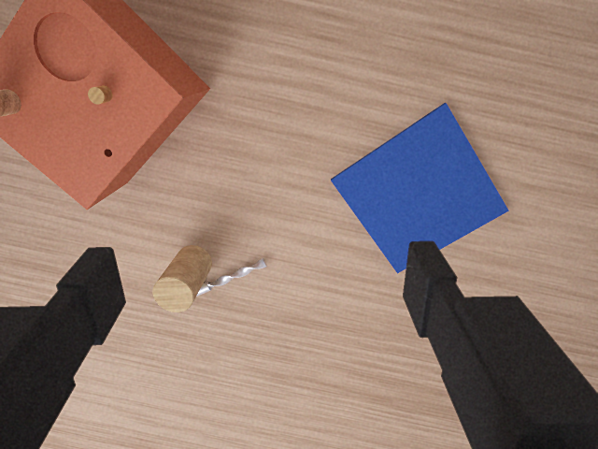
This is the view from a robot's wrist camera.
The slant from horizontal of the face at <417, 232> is 0°.
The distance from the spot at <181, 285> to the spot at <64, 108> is 5 inches.
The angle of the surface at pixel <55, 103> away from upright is 90°.
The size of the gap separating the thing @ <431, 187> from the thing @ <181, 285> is 5 inches.
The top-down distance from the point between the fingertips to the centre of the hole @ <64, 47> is 6 inches.
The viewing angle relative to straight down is 23°.
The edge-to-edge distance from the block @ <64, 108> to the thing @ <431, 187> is 4 inches.
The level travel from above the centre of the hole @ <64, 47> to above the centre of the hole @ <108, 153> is 2 inches.
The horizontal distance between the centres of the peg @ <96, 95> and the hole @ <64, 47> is 1 inch.
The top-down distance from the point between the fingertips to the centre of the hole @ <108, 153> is 4 inches.
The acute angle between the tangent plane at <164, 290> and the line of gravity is 90°.
